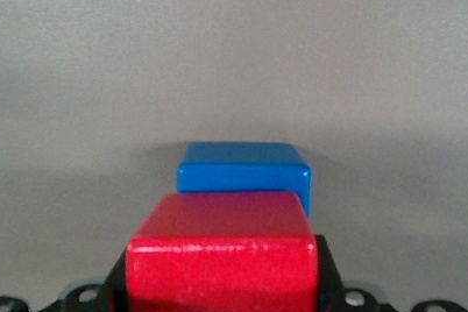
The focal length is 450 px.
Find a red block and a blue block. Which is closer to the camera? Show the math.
Red block: at (222, 264), depth ≈ 11.7 cm
Blue block: at (212, 165), depth ≈ 16.4 cm
Comparison: 11.7 < 16.4
Answer: red block
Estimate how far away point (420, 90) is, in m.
0.214
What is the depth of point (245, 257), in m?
0.117
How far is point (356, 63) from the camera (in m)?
0.211
